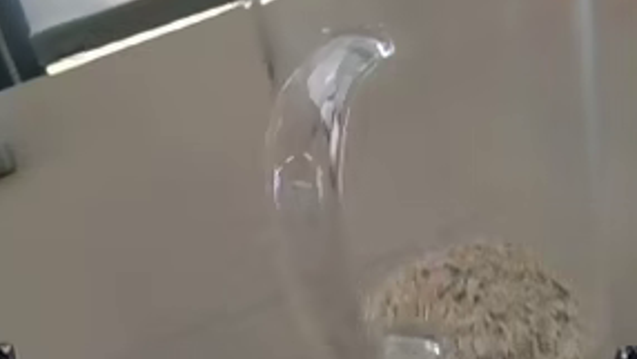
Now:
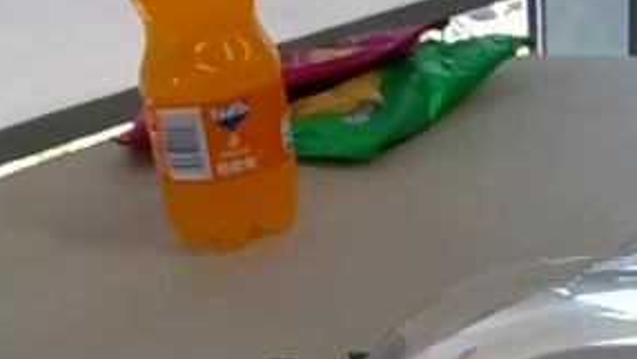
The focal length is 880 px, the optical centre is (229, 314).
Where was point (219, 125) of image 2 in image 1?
out of view
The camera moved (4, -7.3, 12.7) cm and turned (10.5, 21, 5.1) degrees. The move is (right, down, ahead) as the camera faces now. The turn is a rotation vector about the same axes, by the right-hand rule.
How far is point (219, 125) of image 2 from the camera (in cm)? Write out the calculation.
Same point in image 1: out of view, so can't triangulate
Depth ≈ 38.7 cm
